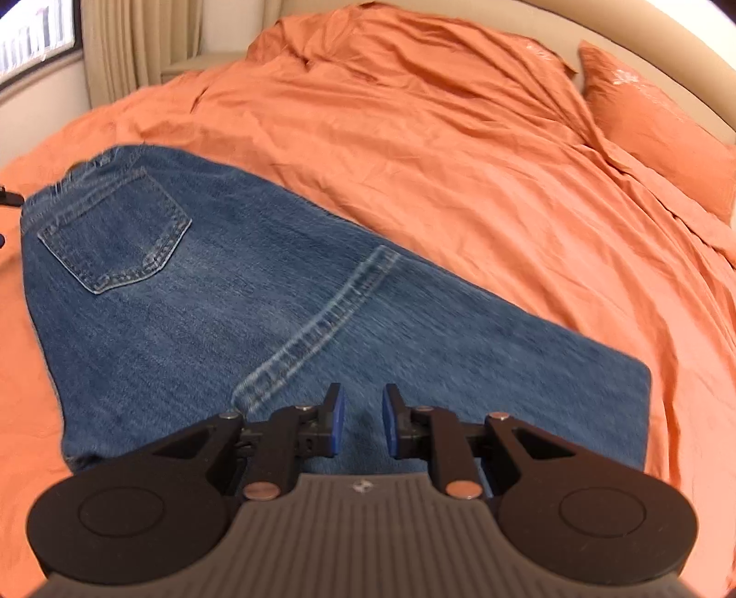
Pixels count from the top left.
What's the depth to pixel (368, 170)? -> About 0.383 meters
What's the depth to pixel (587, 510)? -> About 0.044 meters
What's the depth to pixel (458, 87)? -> About 0.628 meters
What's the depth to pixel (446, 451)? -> About 0.072 meters
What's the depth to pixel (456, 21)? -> About 0.634 meters
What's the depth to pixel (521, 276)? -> About 0.303 meters
